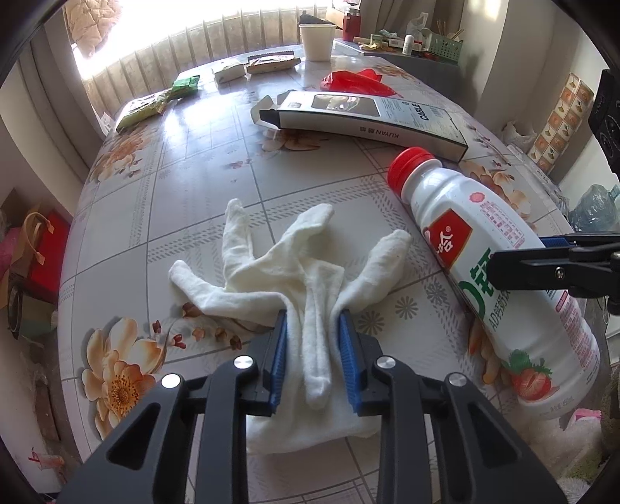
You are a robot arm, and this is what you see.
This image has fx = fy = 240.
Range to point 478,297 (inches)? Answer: 4.0
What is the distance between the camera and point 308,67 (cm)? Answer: 33.3
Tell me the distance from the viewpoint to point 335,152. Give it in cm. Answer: 20.1
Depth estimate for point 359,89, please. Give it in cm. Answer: 23.6
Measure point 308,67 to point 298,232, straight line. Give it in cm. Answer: 39.6
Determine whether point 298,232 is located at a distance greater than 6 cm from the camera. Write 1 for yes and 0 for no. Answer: 1
